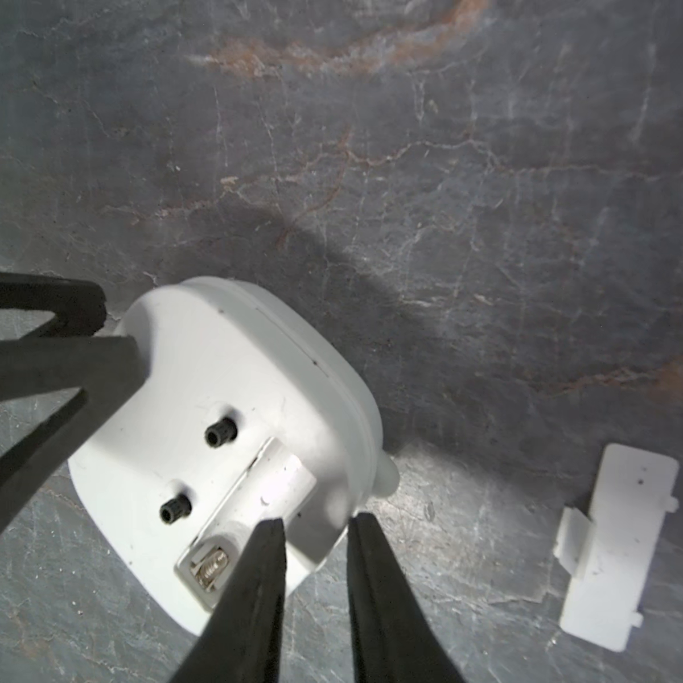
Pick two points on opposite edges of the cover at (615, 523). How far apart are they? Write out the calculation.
True size ≈ 5.8 cm
Edge pixels: (580, 638), (639, 449)
Size in pixels = √((639 − 580)² + (638 − 449)²) = 198 px
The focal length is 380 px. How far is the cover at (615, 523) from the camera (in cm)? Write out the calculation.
Depth = focal length × true size ÷ size in pixels = 380 × 5.8 ÷ 198 = 11.1 cm
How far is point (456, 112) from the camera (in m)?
0.116
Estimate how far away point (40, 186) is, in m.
0.179
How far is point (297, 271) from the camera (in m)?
0.138
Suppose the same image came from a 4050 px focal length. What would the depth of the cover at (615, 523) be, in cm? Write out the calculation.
Depth = focal length × true size ÷ size in pixels = 4050 × 5.8 ÷ 198 = 118.6 cm
